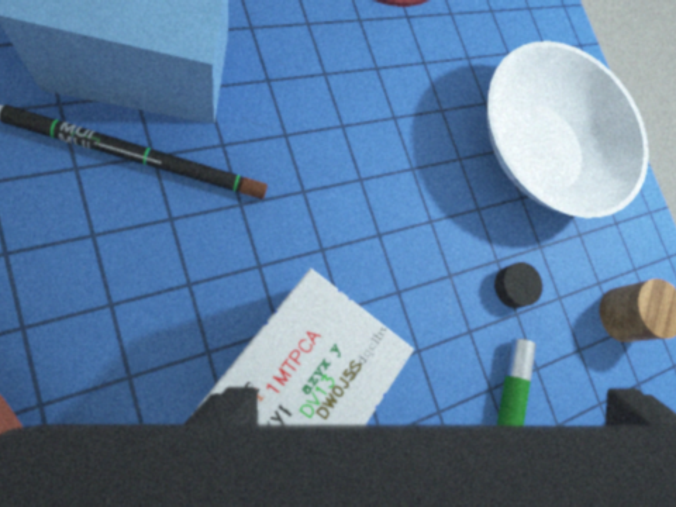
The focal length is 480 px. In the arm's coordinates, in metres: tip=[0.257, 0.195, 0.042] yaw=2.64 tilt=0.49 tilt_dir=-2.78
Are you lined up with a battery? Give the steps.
Battery: pixel (517, 382)
Where the gripper would land: (359, 401)
Gap right in the picture: about 0.100 m
Gap up in the picture: about 0.008 m
Picture right, in the arm's axes = (cos(yaw), sin(yaw)) = (cos(2.64), sin(2.64)) = (-0.877, 0.481)
Picture up, in the arm's axes = (-sin(yaw), cos(yaw)) = (-0.481, -0.877)
Move = gap right * picture right + gap up * picture up = 0.100 * (-0.877, 0.481) + 0.008 * (-0.481, -0.877) = (-0.092, 0.041) m
New position = tip + move = (0.257, 0.195) + (-0.092, 0.041) = (0.165, 0.236) m
Distance to move = sqrt((-0.092)^2 + 0.041^2) = 0.101 m
Lined up (within 0.02 m)? 0.101 >= 0.02, so no
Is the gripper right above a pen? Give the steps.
Pen: pixel (124, 149)
Where the gripper would land: (359, 401)
Gap right in the picture: about -0.107 m
Gap up in the picture: about 0.114 m
Picture right, in the arm's axes = (cos(yaw), sin(yaw)) = (cos(2.64), sin(2.64)) = (-0.877, 0.481)
Picture up, in the arm's axes = (-sin(yaw), cos(yaw)) = (-0.481, -0.877)
Move = gap right * picture right + gap up * picture up = -0.107 * (-0.877, 0.481) + 0.114 * (-0.481, -0.877) = (0.039, -0.151) m
New position = tip + move = (0.257, 0.195) + (0.039, -0.151) = (0.296, 0.044) m
Distance to move = sqrt(0.039^2 + (-0.151)^2) = 0.156 m
Lined up (within 0.02 m)? 0.156 >= 0.02, so no
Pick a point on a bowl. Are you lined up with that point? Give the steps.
Bowl: pixel (566, 130)
Where the gripper would land: (359, 401)
Gap right in the picture: about 0.157 m
Gap up in the picture: about 0.176 m
Picture right, in the arm's axes = (cos(yaw), sin(yaw)) = (cos(2.64), sin(2.64)) = (-0.877, 0.481)
Picture up, in the arm's axes = (-sin(yaw), cos(yaw)) = (-0.481, -0.877)
Move = gap right * picture right + gap up * picture up = 0.157 * (-0.877, 0.481) + 0.176 * (-0.481, -0.877) = (-0.222, -0.079) m
New position = tip + move = (0.257, 0.195) + (-0.222, -0.079) = (0.035, 0.116) m
Distance to move = sqrt((-0.222)^2 + (-0.079)^2) = 0.236 m
Lined up (within 0.02 m)? 0.236 >= 0.02, so no
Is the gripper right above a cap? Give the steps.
Cap: pixel (518, 285)
Where the gripper would land: (359, 401)
Gap right in the picture: about 0.106 m
Gap up in the picture: about 0.063 m
Picture right, in the arm's axes = (cos(yaw), sin(yaw)) = (cos(2.64), sin(2.64)) = (-0.877, 0.481)
Picture up, in the arm's axes = (-sin(yaw), cos(yaw)) = (-0.481, -0.877)
Move = gap right * picture right + gap up * picture up = 0.106 * (-0.877, 0.481) + 0.063 * (-0.481, -0.877) = (-0.123, -0.004) m
New position = tip + move = (0.257, 0.195) + (-0.123, -0.004) = (0.134, 0.191) m
Distance to move = sqrt((-0.123)^2 + (-0.004)^2) = 0.123 m
Lined up (within 0.02 m)? 0.123 >= 0.02, so no
